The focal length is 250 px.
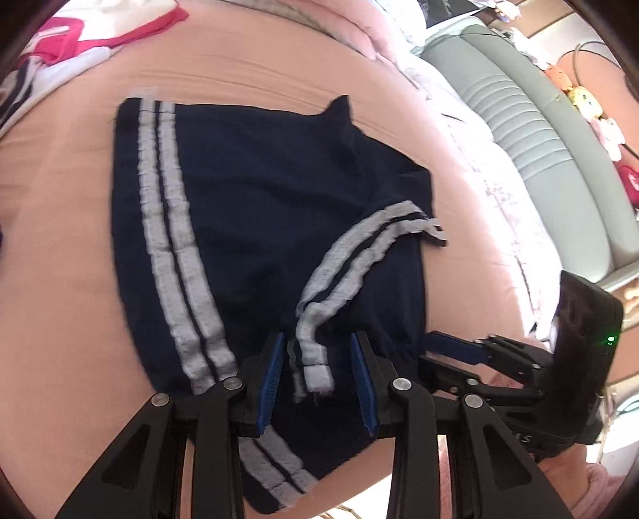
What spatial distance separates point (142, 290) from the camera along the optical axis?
0.284 feet

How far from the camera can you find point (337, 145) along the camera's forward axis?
0.542 feet

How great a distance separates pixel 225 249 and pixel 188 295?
0.088 feet

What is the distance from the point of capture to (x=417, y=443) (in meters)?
0.049

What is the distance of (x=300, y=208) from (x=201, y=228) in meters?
0.057

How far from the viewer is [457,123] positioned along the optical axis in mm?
489

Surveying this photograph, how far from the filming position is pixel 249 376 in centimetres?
7.8

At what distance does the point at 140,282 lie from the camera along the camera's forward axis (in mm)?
87

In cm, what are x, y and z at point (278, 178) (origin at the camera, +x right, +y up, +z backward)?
(-2.2, 5.3, -13.0)

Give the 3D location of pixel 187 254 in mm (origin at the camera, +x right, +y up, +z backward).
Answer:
(-58, 8, -97)

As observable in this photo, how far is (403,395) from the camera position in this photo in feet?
0.219

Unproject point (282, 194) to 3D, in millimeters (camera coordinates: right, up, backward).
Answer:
(-20, 43, -130)

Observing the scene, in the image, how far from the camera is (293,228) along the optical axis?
128mm

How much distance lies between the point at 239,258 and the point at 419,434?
9.8 cm

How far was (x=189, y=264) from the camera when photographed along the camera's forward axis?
96 millimetres

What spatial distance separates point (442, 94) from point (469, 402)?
827 millimetres

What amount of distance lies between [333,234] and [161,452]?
0.432 ft
